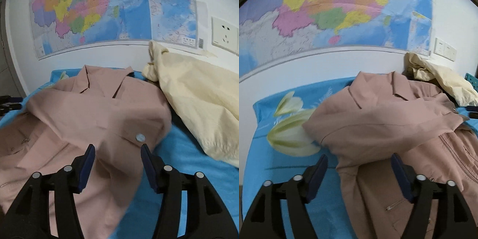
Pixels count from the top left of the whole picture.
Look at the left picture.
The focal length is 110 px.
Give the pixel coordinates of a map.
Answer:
(113, 20)

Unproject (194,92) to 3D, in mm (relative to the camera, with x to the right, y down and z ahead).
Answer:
(158, -57, 197)

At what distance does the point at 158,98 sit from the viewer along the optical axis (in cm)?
23.7

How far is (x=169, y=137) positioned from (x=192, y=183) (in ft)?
0.516

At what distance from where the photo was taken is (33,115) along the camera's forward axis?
26.7 centimetres

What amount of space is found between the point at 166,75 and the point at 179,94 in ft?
0.159

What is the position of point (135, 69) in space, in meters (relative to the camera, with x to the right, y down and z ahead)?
(0.060, -0.187, 0.392)

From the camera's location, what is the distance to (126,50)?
0.351 meters

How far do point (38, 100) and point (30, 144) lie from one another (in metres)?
0.145

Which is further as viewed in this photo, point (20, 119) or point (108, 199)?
point (20, 119)

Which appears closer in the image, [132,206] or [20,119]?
[132,206]

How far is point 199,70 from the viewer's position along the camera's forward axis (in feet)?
0.629

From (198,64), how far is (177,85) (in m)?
0.088

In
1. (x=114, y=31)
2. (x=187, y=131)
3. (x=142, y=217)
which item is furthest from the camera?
(x=114, y=31)

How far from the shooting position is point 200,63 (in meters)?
0.199

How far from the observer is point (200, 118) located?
0.165 meters

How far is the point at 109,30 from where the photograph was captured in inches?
11.93

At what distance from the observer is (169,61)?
8.80 inches

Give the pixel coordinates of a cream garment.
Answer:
[208,103]
